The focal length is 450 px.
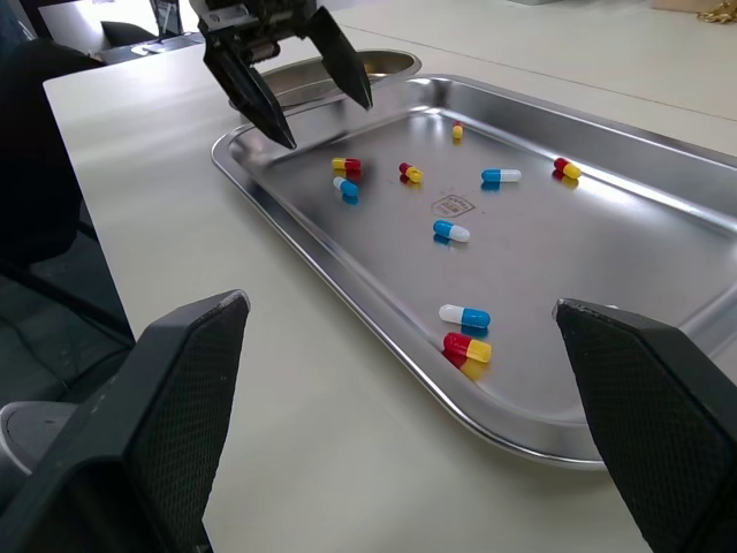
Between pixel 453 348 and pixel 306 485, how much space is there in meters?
0.073

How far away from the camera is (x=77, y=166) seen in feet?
1.160

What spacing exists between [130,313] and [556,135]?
0.277 m

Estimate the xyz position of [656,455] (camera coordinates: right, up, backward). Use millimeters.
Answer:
(45, -28, -69)

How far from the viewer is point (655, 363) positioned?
2.72 inches

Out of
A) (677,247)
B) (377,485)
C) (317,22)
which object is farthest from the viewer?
(317,22)

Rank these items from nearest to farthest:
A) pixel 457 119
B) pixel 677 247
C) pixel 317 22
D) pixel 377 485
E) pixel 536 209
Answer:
pixel 377 485
pixel 677 247
pixel 536 209
pixel 317 22
pixel 457 119

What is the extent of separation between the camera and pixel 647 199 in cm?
25.1

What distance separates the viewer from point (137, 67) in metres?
0.571

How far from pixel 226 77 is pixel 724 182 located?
289 mm

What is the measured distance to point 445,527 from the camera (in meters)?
0.129

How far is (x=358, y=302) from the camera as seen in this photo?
17.9 cm

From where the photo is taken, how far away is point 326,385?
17.3cm

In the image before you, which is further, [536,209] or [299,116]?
[299,116]

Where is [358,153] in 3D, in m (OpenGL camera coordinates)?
(-0.007, 0.089, -0.324)

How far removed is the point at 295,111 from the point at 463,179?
0.132m

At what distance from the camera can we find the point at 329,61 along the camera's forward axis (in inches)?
12.46

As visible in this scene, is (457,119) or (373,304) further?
(457,119)

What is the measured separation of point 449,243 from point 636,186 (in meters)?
0.121

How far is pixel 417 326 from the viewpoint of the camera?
0.623 ft

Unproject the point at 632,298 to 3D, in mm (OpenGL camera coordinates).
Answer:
(116, -10, -196)

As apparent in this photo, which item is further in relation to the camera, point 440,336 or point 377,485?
point 440,336

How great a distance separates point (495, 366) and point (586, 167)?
175mm
